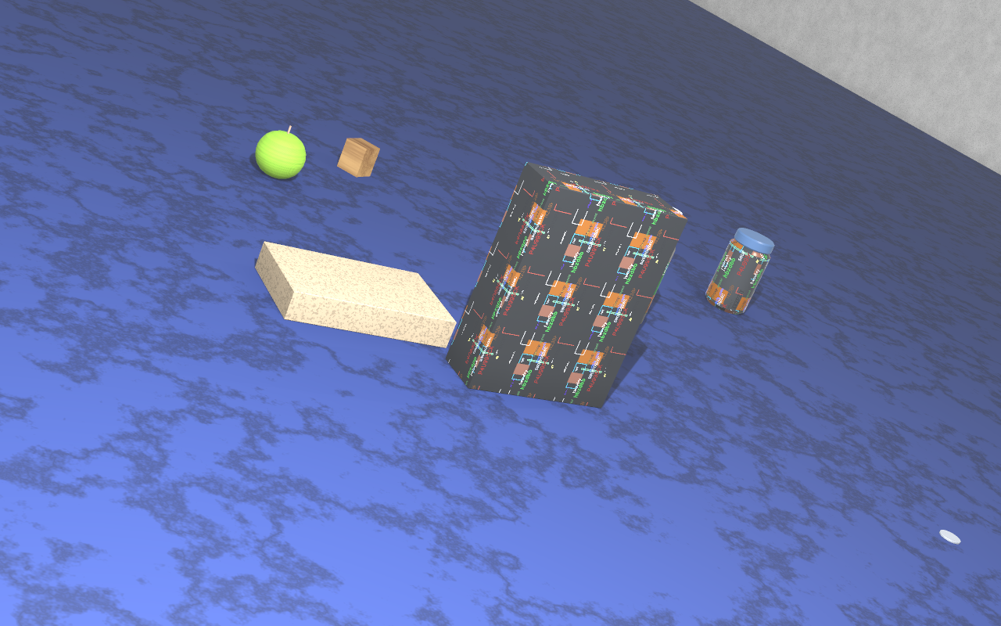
Out of the spot at (98,506) and the block at (358,157), closest to the camera is the spot at (98,506).
The coin at (949,537) sits 145cm from the camera.
Weighing the jar at (740,271) against the box at (564,288) for camera distance, the nearer is the box.
